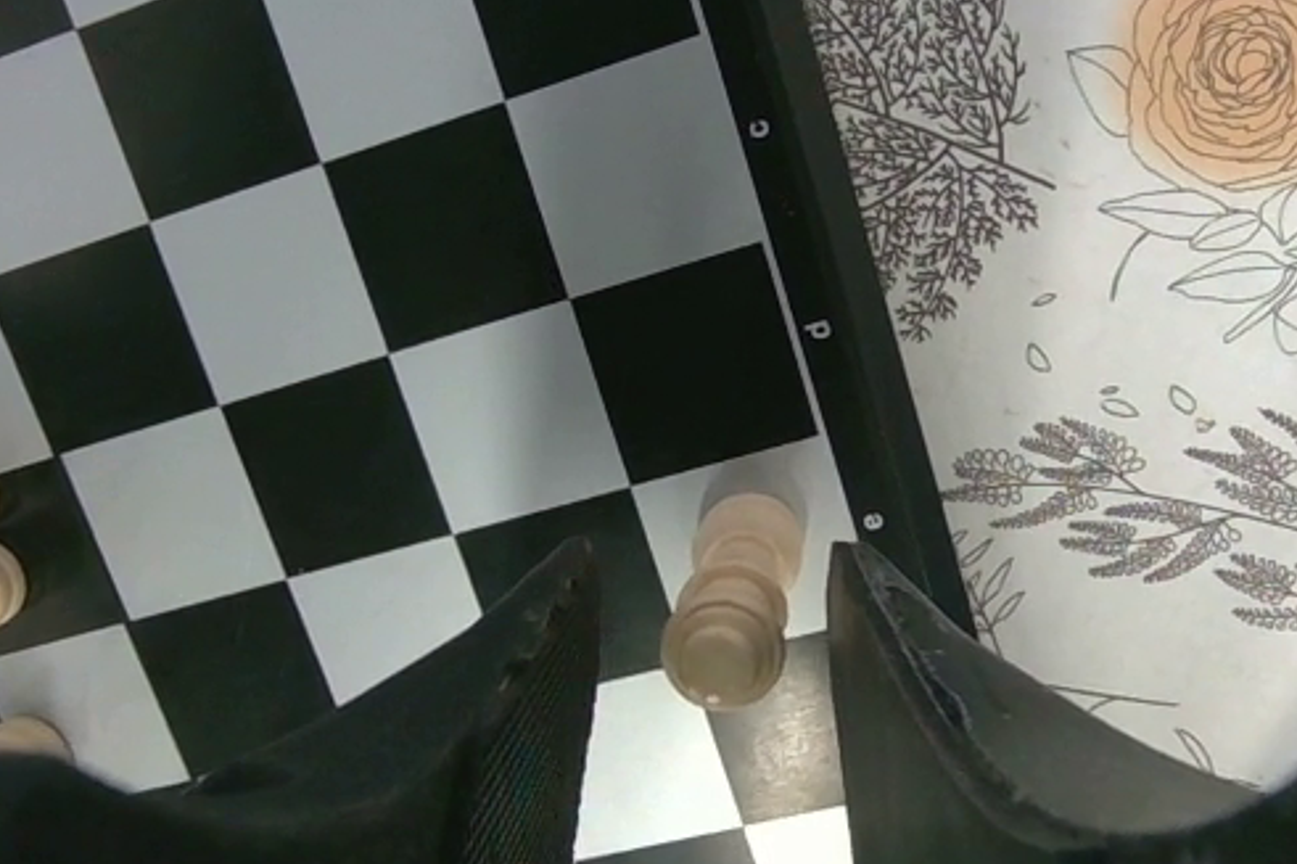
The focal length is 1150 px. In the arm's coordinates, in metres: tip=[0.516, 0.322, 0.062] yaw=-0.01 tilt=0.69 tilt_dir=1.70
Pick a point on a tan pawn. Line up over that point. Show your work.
Tan pawn: pixel (722, 632)
Going straight down, the gripper lands at: (722, 543)
Error right in the image ~ 0.002 m
Error up in the image ~ -0.006 m
Image right, in the arm's axes = (cos(yaw), sin(yaw)) = (cos(-0.01), sin(-0.01)) = (1.000, -0.010)
Image up, in the arm's axes = (-sin(yaw), cos(yaw)) = (0.010, 1.000)
Move = error right * image right + error up * image up = 0.002 * (1.000, -0.010) + (-0.006) * (0.010, 1.000) = (0.002, -0.006) m
New position = tip + move = (0.516, 0.322) + (0.002, -0.006) = (0.518, 0.316) m
Length of the move = sqrt(0.002**2 + (-0.006)**2) = 0.006 m
Lined up already (within 0.02 m)? 0.006 < 0.02, so yes
